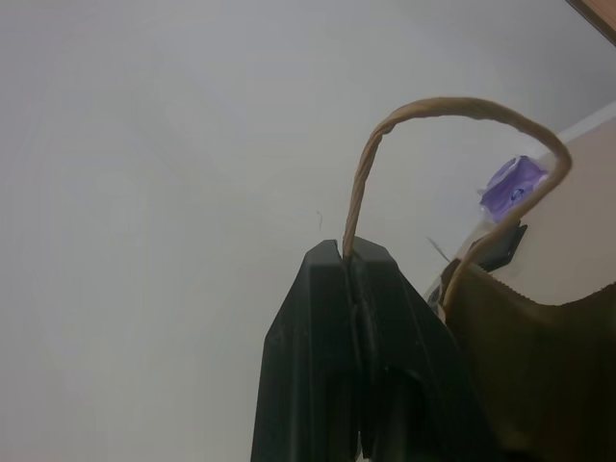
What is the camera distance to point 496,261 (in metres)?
0.561

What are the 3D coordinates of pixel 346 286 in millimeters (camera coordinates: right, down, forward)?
(7, 11, 72)

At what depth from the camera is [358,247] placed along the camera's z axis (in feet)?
0.283

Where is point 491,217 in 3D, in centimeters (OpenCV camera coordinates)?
(33.0, -2.4, 69.0)

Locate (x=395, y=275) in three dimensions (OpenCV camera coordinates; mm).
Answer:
(17, 9, 74)

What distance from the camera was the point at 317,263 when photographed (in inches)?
3.14

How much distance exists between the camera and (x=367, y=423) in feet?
0.208

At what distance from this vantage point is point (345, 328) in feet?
0.210

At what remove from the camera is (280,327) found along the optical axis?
69mm

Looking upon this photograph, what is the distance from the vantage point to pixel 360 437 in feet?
0.210

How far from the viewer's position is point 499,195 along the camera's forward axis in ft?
2.248

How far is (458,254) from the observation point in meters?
0.754
